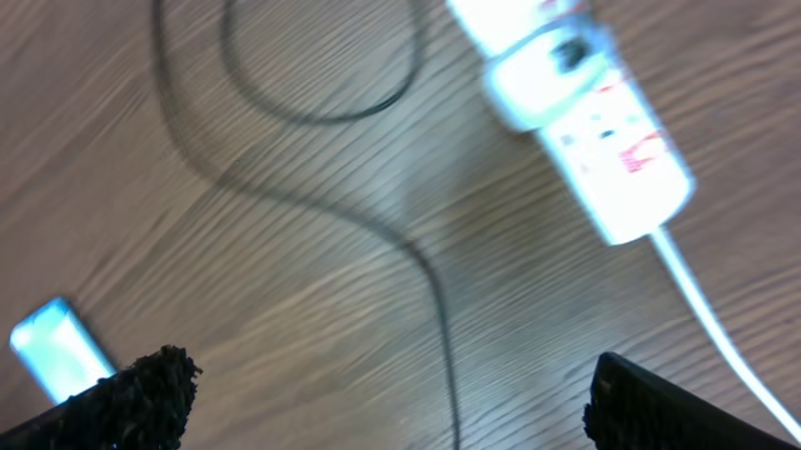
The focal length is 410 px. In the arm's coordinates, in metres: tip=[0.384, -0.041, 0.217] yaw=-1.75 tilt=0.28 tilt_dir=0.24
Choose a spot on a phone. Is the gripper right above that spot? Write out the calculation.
Phone: pixel (54, 345)
Where the gripper would land: (432, 218)
Error right in the image ≈ -0.345 m
Error up in the image ≈ -0.127 m
Image right, in the arm's axes = (cos(yaw), sin(yaw)) = (cos(-1.75), sin(-1.75)) = (-0.178, -0.984)
Image up, in the arm's axes = (-sin(yaw), cos(yaw)) = (0.984, -0.178)
Move = error right × image right + error up × image up = -0.345 × (-0.178, -0.984) + (-0.127) × (0.984, -0.178) = (-0.064, 0.362) m
New position = tip + move = (0.384, -0.041) + (-0.064, 0.362) = (0.320, 0.321) m
Length of the move = √((-0.064)² + 0.362²) = 0.368 m
Lined up (within 0.02 m)? 0.368 ≥ 0.02, so no
